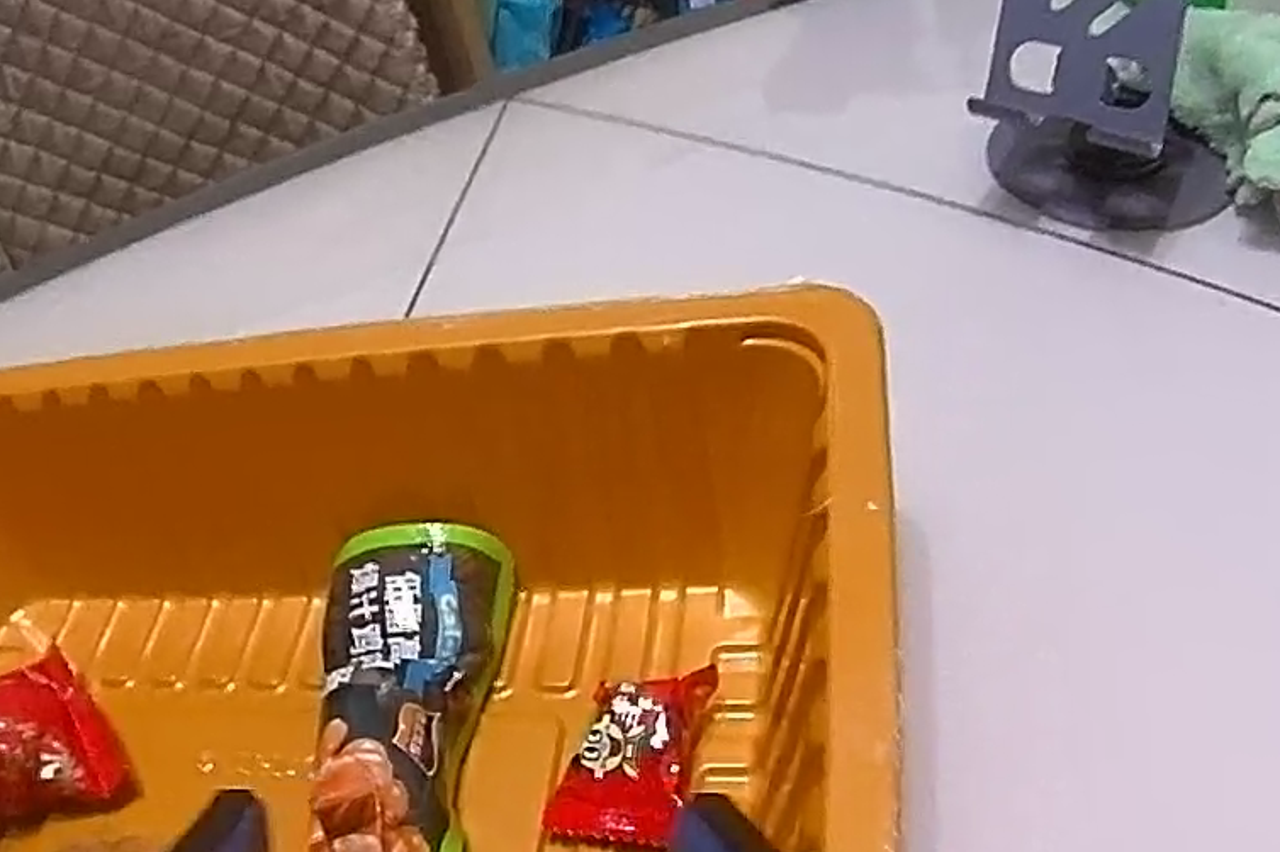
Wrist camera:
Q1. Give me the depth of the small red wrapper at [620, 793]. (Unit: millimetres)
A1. The camera sees the small red wrapper at [620, 793] at a depth of 251 millimetres.

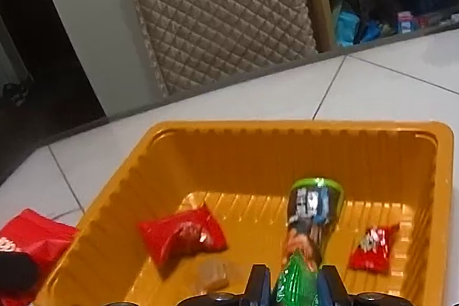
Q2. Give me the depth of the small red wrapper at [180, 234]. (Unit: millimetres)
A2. The camera sees the small red wrapper at [180, 234] at a depth of 356 millimetres.

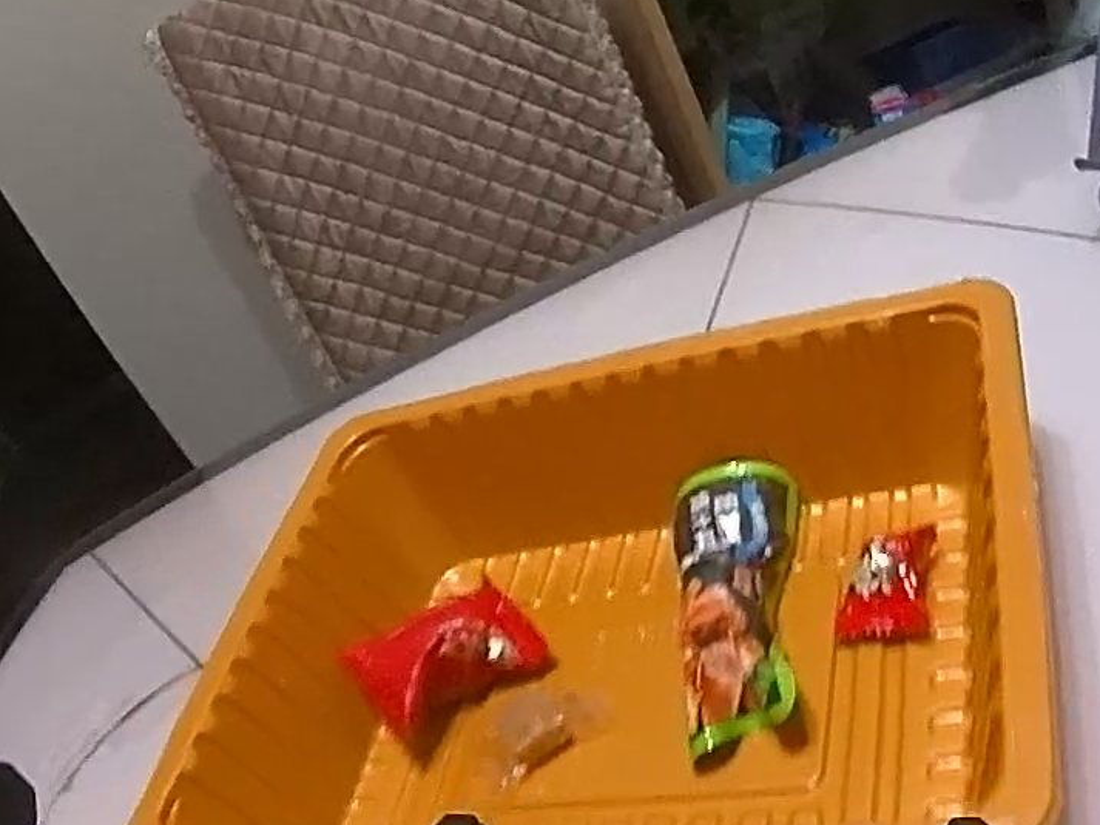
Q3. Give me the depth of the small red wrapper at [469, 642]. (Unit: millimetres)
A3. The camera sees the small red wrapper at [469, 642] at a depth of 397 millimetres.

